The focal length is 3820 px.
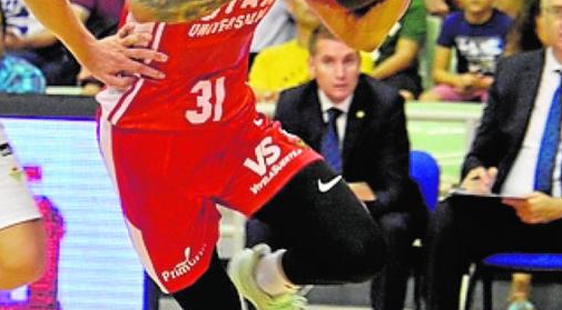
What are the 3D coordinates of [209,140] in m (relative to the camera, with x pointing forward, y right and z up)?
(11.86, -0.22, 0.04)

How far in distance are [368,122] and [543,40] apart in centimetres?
144

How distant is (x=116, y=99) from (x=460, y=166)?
7.86 m

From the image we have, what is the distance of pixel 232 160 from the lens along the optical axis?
38.9ft

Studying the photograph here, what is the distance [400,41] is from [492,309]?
2.15 meters

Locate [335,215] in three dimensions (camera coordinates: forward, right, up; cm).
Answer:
(1170, 17, -18)

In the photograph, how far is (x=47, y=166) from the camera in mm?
17773

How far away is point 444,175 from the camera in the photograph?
65.9 ft

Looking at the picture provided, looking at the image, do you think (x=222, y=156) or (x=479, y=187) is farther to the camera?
(x=479, y=187)

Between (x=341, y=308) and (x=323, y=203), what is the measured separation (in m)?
7.95

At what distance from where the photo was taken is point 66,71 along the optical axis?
2180 cm

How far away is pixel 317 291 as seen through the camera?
19.9m

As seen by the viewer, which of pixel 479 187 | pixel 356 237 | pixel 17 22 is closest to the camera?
pixel 356 237

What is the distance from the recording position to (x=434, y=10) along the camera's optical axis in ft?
69.1

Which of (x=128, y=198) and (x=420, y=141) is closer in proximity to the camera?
(x=128, y=198)

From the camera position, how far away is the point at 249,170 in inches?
464

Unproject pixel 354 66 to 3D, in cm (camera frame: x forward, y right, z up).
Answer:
(1841, 35, 43)

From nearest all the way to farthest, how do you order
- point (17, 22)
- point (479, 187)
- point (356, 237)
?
point (356, 237) → point (479, 187) → point (17, 22)

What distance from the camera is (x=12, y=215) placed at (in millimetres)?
11174

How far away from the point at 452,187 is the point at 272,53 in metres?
1.52

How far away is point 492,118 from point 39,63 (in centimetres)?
423

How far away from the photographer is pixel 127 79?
39.0 ft

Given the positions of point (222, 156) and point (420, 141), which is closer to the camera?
point (222, 156)
